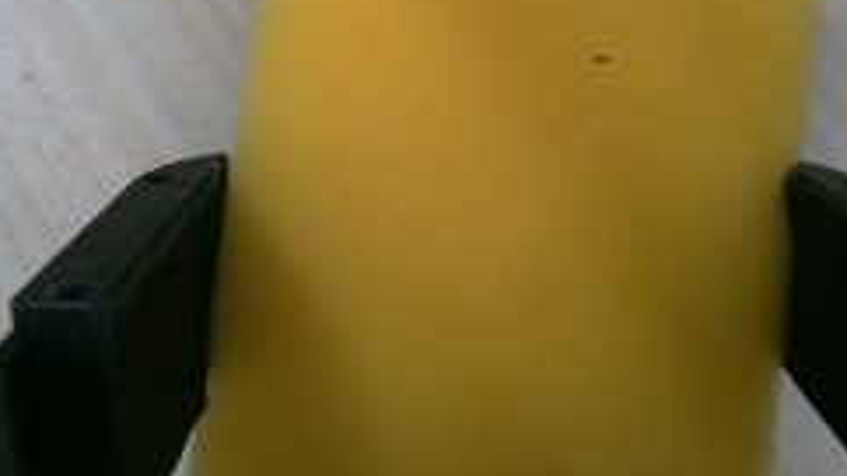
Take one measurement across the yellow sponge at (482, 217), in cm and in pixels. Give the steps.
Actual size ≈ 5.9 cm
Edges: (233, 182), (784, 260)
Apparent size = √((784 − 233)² + (260 − 182)²) = 556 px
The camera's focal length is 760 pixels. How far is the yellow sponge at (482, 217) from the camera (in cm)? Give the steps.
Depth = focal length × actual size / apparent size = 760 × 5.9 / 556 = 8.1 cm
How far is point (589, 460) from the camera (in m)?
0.08
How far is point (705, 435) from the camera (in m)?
0.08
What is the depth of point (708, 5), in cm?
8.0
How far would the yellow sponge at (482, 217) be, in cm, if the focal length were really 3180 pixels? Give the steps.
Depth = focal length × actual size / apparent size = 3180 × 5.9 / 556 = 33.7 cm
